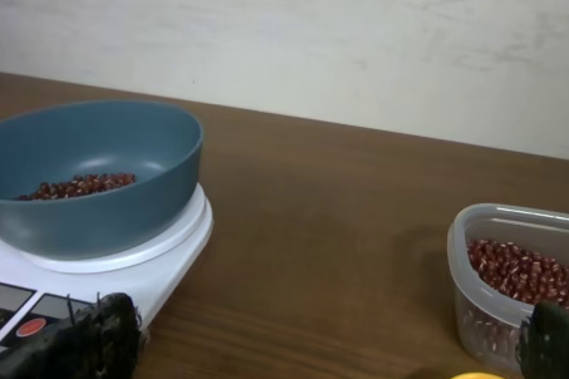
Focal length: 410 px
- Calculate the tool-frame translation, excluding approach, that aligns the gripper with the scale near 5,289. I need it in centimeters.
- 22.9 centimeters left, 12.1 centimeters down
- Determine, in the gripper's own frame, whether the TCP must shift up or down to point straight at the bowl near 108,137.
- down
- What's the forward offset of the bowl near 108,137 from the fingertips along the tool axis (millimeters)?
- ~287 millimeters
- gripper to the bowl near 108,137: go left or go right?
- left
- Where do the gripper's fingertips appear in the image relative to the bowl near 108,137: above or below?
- below
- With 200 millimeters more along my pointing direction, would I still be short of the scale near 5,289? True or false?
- false
